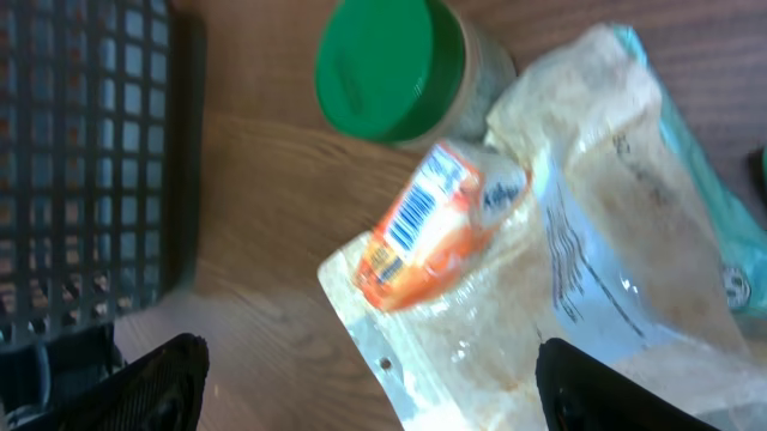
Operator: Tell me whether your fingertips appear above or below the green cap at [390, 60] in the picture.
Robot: The fingertips appear below the green cap at [390, 60] in the picture.
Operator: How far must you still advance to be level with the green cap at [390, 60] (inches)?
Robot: 3.5 in along the approach axis.
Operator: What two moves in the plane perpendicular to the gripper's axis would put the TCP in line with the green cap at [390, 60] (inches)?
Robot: Move the gripper 0.1 in to the right and 2.5 in up.
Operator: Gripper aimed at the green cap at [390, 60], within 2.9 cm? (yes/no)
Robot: No.
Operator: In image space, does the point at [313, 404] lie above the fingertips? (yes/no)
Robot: No.
